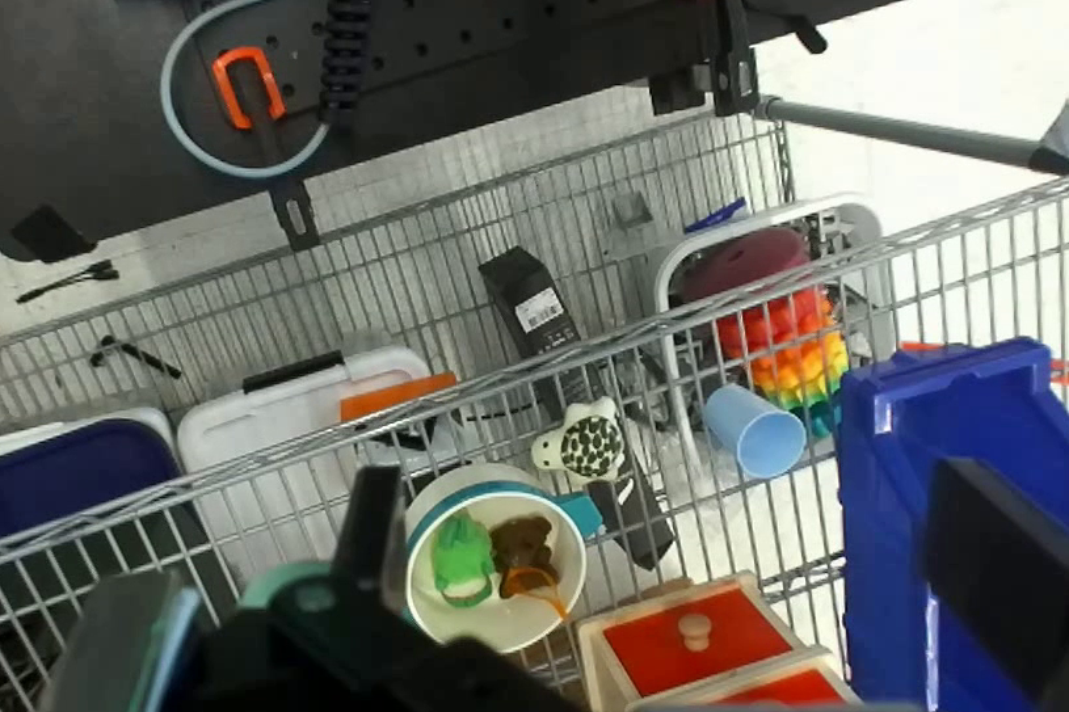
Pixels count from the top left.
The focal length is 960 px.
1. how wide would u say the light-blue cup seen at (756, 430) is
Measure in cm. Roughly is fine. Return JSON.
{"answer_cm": 4}
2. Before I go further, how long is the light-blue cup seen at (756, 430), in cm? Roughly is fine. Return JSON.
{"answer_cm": 8}
